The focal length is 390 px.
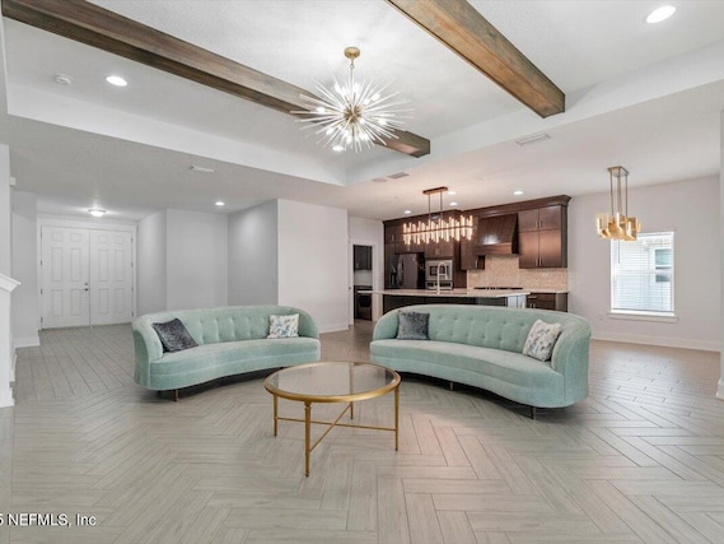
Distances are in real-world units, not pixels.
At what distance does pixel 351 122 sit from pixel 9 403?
13.2ft

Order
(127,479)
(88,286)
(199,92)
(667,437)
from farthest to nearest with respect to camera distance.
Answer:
(88,286), (199,92), (667,437), (127,479)

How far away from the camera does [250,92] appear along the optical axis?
11.2 ft

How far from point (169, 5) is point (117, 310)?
912 cm

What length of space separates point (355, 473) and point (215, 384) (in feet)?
8.21

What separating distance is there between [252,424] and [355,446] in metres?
0.94

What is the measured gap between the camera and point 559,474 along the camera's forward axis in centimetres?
240

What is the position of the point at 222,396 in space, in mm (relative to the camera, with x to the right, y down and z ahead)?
(-1398, 1246, 3910)

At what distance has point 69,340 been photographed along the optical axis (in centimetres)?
727

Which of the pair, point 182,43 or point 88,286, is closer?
point 182,43

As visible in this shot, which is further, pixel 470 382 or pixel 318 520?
pixel 470 382

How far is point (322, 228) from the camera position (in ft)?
27.1

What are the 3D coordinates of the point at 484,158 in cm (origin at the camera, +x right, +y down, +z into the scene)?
(154, -143, 494)

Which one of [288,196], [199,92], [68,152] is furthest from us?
[288,196]

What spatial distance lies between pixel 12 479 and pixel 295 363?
2660 millimetres

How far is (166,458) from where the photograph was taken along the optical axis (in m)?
2.62

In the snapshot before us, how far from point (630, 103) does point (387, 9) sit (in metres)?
2.38

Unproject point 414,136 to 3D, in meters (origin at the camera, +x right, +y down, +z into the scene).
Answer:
(0.64, -1.66, 4.82)

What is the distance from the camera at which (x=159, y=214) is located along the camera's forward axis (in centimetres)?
884

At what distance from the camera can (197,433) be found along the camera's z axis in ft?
9.89

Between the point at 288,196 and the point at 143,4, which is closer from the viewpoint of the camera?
the point at 143,4

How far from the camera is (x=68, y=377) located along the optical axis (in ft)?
15.2

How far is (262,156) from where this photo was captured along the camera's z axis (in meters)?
5.40
